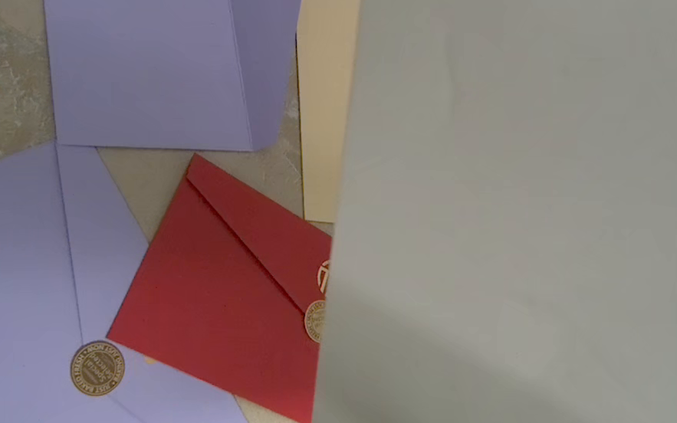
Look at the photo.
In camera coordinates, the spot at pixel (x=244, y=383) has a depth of 0.280 m.
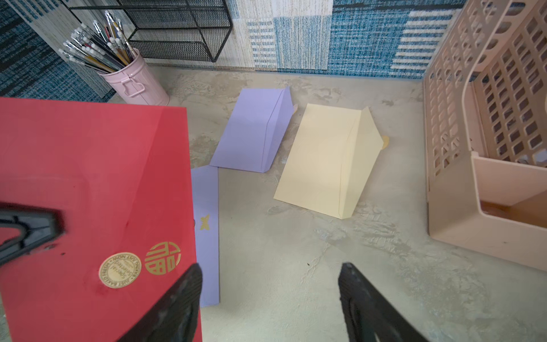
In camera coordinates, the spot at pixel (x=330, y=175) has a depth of 0.329 m.
